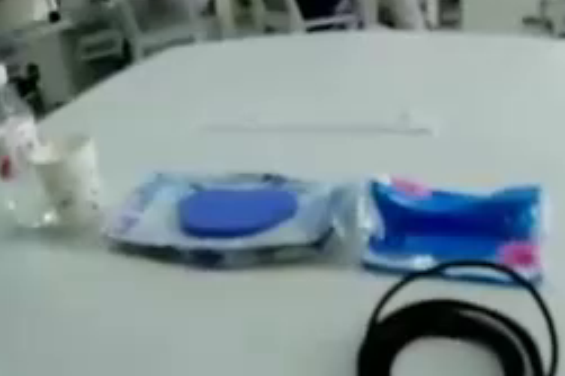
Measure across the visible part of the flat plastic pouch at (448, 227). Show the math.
Physical span ≈ 12.6 cm
Opposite edges: (375, 225), (542, 231)
Span in pixels = sqrt((542 - 375)^2 + (231 - 225)^2) = 167 px
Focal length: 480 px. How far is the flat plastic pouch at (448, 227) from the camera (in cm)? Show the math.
Depth = focal length * physical span / span in pixels = 480 * 12.6 / 167 = 36.2 cm
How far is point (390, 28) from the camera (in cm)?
257.2
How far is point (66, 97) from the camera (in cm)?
364.4
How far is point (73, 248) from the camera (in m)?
0.398
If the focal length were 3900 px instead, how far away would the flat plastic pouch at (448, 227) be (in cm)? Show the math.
Depth = focal length * physical span / span in pixels = 3900 * 12.6 / 167 = 294.3 cm
